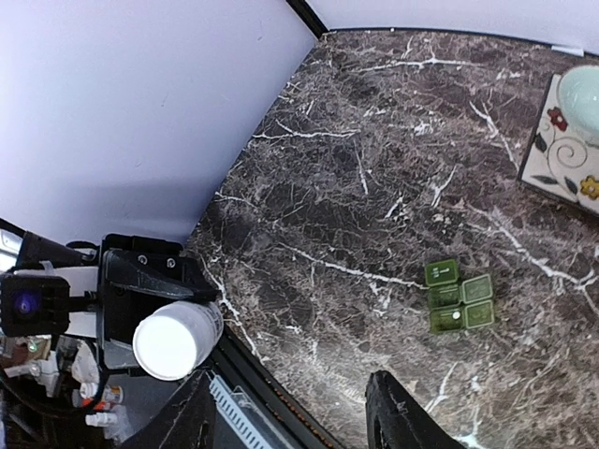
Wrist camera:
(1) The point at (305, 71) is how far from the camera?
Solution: 72.0 cm.
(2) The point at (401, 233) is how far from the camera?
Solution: 43.1 cm.
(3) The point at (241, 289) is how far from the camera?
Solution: 57.3 cm.
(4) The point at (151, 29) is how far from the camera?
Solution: 54.3 cm.
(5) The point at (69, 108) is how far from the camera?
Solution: 50.5 cm.
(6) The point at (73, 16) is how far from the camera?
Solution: 43.0 cm.
